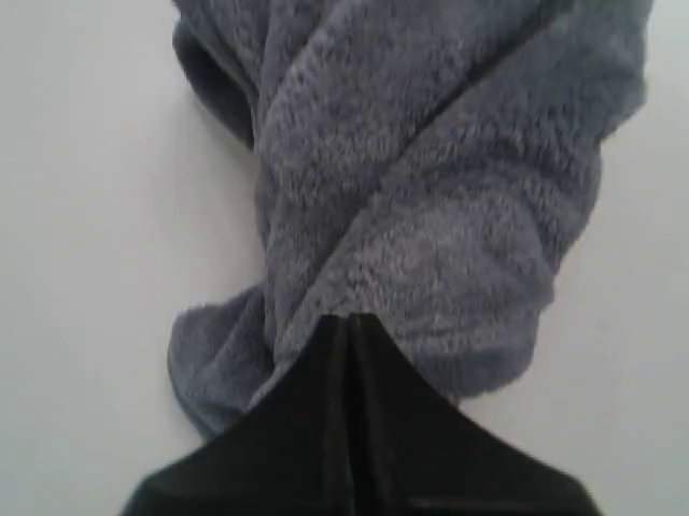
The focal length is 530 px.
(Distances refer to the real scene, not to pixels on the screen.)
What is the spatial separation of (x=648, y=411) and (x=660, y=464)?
2.5cm

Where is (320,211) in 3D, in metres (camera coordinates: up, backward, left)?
(0.008, -0.177, 0.008)

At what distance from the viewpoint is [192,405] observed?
28.2cm

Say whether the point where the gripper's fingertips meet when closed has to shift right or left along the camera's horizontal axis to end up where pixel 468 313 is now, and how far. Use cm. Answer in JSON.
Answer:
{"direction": "right", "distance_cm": 3.7}

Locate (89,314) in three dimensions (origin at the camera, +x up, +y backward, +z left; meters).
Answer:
(-0.050, -0.335, 0.158)

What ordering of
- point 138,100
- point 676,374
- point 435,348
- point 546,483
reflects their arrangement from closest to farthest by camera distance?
point 546,483 < point 435,348 < point 676,374 < point 138,100

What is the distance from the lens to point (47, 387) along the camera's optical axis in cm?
34.2

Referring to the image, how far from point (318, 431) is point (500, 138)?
0.118 metres

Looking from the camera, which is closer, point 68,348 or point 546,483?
point 546,483

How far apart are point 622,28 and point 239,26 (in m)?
0.132

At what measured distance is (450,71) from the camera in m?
0.162

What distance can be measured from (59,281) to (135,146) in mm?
100

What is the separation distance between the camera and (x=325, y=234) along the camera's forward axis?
17.8cm

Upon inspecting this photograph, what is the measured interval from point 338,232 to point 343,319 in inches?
2.62

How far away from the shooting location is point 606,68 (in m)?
0.161

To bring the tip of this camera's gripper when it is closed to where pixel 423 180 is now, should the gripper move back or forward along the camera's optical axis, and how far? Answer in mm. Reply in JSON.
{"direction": "forward", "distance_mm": 44}

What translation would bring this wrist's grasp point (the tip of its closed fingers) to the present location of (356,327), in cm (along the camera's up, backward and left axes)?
(1.3, 1.2, -0.1)

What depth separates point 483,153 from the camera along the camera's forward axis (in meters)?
0.163

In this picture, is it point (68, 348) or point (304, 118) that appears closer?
point (304, 118)

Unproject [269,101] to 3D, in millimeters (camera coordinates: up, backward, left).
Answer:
(49, -197, 27)

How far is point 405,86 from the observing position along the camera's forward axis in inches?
6.40

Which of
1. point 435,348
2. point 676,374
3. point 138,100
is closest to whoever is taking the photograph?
point 435,348

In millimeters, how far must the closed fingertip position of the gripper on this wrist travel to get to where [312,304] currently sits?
55

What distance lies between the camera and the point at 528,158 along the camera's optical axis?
0.162 metres

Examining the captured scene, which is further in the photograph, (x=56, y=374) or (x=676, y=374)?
(x=56, y=374)

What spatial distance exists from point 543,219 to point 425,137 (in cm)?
4.5

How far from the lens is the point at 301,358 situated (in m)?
0.094
